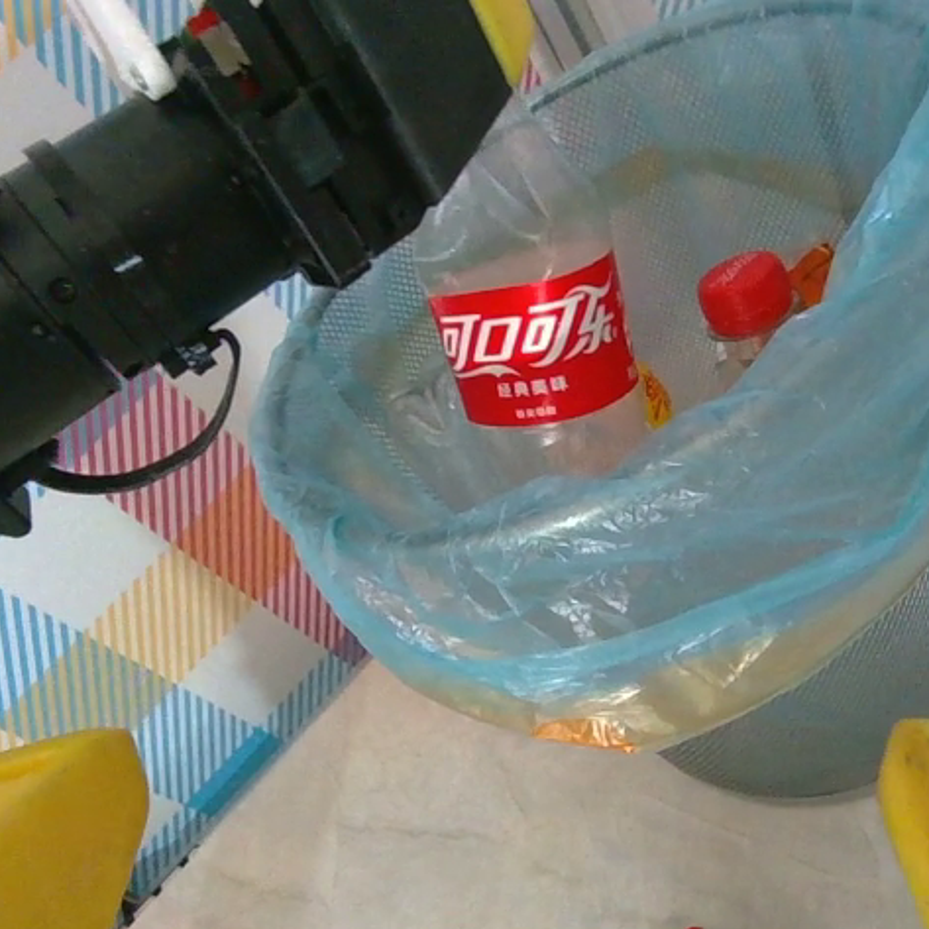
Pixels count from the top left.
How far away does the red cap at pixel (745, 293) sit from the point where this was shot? 26.8 centimeters
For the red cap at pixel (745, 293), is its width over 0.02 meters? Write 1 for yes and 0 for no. 1
